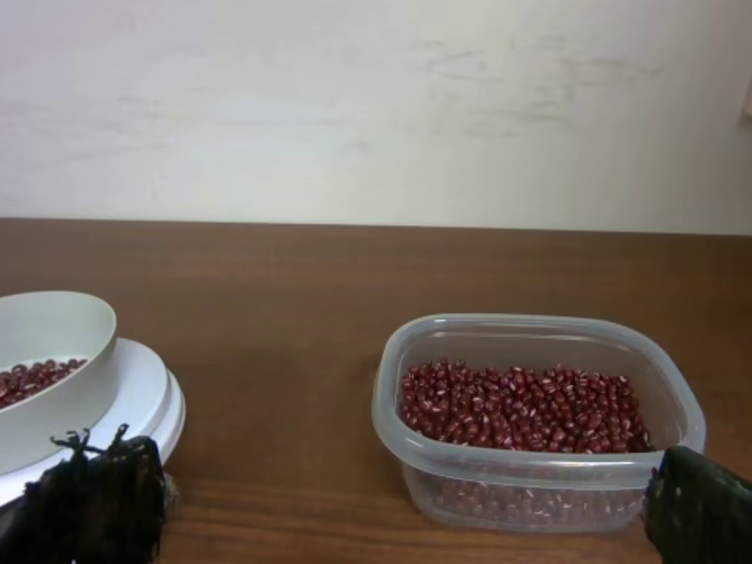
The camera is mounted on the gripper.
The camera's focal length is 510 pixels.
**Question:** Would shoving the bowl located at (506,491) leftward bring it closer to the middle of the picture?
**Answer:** yes

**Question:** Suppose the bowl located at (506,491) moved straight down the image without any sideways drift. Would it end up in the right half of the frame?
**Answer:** yes

